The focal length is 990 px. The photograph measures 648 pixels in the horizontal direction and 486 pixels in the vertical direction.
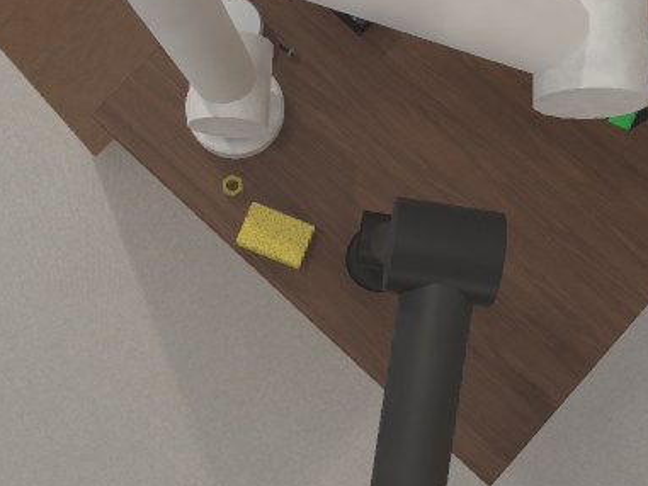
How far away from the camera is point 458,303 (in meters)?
0.654

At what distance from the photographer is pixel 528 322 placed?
1.311 metres

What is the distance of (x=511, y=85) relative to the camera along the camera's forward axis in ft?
4.447

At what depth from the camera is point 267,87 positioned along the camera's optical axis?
1.202m

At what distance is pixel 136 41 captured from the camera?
1926 mm

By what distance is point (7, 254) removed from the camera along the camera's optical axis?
2.205m

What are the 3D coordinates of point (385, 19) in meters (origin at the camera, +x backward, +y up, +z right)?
(-0.805, 0.183, 0.050)

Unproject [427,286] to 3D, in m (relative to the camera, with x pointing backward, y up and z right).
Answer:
(-0.652, -0.028, 0.068)

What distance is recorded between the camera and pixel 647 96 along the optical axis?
2.839ft

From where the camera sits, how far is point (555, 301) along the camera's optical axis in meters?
1.316

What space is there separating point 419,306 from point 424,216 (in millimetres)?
59

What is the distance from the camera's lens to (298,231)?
4.191 ft

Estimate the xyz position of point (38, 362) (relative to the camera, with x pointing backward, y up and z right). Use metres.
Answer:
(-2.174, -0.266, -0.634)

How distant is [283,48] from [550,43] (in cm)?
56.8
